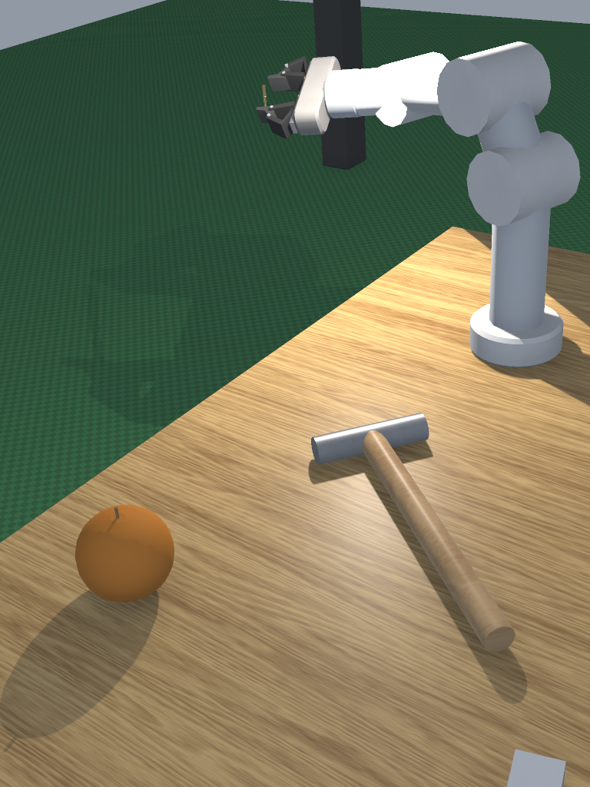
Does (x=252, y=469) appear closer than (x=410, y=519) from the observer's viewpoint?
No

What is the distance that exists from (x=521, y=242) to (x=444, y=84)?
0.576ft

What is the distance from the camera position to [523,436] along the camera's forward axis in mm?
990

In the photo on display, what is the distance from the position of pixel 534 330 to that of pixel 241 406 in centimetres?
32.2

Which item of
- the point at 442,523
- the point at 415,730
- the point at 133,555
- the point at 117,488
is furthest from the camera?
the point at 117,488

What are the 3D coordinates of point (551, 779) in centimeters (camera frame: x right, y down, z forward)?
(15.6, 23.5, 62.5)

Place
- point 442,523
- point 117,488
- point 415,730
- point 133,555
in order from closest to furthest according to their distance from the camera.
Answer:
point 415,730 → point 133,555 → point 442,523 → point 117,488

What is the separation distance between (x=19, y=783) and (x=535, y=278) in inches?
27.16

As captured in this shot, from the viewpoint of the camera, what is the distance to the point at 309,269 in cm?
282.1

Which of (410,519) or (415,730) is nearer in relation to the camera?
(415,730)

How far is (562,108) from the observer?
3.877 metres

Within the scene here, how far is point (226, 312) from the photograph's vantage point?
2.636 metres

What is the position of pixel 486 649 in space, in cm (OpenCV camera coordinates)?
(14.0, 18.7, 75.1)

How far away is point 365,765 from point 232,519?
287 millimetres

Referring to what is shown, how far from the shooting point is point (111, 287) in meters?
2.812

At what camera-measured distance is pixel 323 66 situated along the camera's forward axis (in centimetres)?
135.0

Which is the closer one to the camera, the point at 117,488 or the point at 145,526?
the point at 145,526

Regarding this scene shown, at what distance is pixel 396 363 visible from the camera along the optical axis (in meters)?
1.125

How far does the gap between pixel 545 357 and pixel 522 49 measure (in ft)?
1.033

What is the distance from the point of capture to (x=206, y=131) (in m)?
3.952

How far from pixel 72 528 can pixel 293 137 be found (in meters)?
3.089

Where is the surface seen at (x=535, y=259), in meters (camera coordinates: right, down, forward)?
(0.247, -0.138, 1.054)

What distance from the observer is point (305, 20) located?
5507mm
